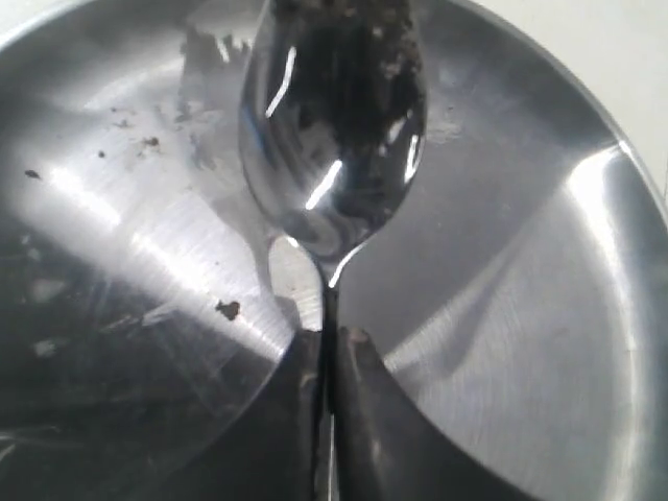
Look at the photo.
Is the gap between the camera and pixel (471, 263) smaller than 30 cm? Yes
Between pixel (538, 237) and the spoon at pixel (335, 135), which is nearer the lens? spoon at pixel (335, 135)
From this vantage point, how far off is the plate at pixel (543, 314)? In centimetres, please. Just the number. 17.4
